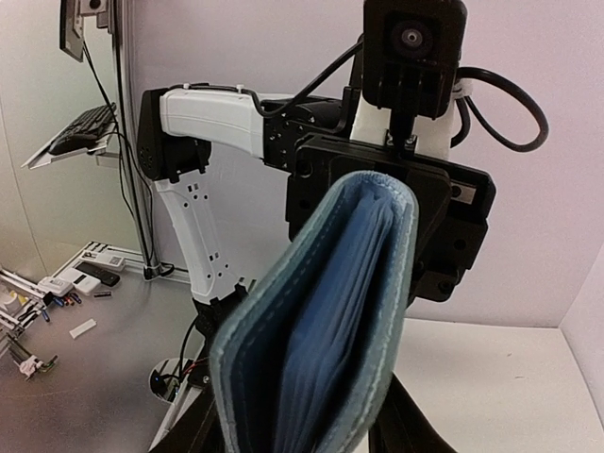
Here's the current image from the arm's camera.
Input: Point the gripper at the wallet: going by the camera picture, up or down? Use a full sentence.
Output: To point right at the wallet, the image-frame shift for the gripper is up.
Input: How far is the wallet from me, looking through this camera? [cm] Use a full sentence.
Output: As far as I can tell, the wallet is 4.0 centimetres from the camera.
